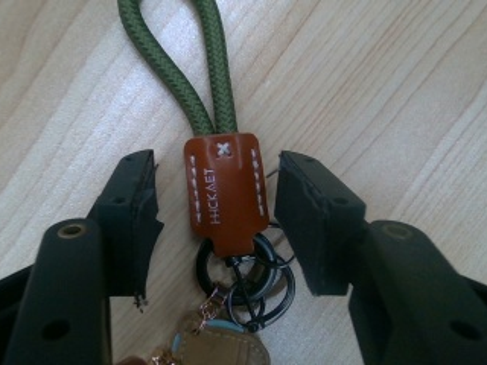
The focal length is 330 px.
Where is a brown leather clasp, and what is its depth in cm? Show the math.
Location: (224, 168)
Edge pixels: (221, 134), (233, 254)
Size in the image = √((233 − 221)² + (254 − 134)²) = 121 px
Real size ≈ 3.5 cm
Distance from the camera = focal length × real size / size in the image = 330 × 3.5 / 121 = 9.5 cm
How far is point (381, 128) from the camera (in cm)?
12.1
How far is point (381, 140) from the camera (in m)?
0.121
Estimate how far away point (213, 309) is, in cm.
11.5
